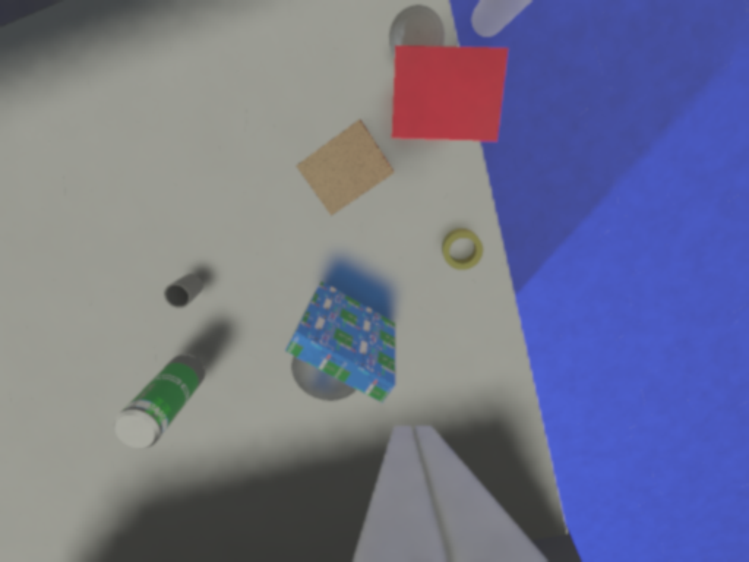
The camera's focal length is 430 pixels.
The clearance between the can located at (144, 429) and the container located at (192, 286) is 88 millimetres.
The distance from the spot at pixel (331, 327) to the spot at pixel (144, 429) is 244 millimetres.
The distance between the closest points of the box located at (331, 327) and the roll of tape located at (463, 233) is 108 millimetres.
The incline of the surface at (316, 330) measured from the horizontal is 90 deg.
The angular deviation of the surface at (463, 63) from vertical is 90 deg.
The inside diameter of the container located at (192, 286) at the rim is 29 millimetres.
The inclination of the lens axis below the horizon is 70 deg.
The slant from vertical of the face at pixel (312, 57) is 90 deg.
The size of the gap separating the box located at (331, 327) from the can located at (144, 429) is 190 millimetres.
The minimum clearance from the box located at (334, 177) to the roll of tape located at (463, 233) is 100 millimetres.
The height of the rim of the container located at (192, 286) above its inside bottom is 35 millimetres.
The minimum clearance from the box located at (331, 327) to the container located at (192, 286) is 144 millimetres.
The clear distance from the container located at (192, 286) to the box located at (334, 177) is 197 millimetres.
